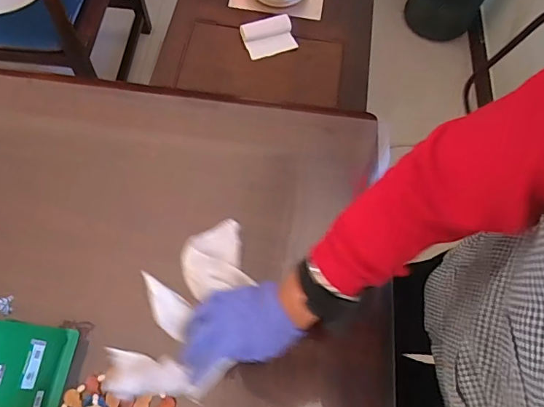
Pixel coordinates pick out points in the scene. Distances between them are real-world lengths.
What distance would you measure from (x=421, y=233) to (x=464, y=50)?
1.601 metres

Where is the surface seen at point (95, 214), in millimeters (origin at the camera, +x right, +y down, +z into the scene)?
(-261, 15, 621)

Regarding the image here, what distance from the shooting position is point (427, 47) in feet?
5.854

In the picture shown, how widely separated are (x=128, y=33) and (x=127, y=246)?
124.6 cm

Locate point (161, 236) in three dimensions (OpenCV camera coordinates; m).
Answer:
(-0.164, 0.047, 0.630)

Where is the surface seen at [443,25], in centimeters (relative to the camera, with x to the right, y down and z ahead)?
(66.3, -70.0, 170.1)

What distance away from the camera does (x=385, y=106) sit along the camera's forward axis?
200.8 centimetres

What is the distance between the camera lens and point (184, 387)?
542mm

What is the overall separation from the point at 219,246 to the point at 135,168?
0.612 feet

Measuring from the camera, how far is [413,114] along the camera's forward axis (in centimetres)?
201.8

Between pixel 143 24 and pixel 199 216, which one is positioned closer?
pixel 199 216

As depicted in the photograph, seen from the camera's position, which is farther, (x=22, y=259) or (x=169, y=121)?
(x=169, y=121)

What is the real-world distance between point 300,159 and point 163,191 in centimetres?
21.5

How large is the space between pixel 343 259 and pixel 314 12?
66.4cm

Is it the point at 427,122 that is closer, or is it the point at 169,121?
the point at 169,121

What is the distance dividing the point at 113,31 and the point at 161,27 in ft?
0.604

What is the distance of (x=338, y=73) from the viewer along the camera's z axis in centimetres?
85.7

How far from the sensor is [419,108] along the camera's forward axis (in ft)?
6.549

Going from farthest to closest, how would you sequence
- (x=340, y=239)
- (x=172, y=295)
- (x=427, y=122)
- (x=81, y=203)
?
1. (x=427, y=122)
2. (x=81, y=203)
3. (x=172, y=295)
4. (x=340, y=239)

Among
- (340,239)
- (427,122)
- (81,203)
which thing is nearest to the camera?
(340,239)

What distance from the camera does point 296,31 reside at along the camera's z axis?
86.7 cm

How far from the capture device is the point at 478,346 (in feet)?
1.411

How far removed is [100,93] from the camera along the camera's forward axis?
2.238 feet
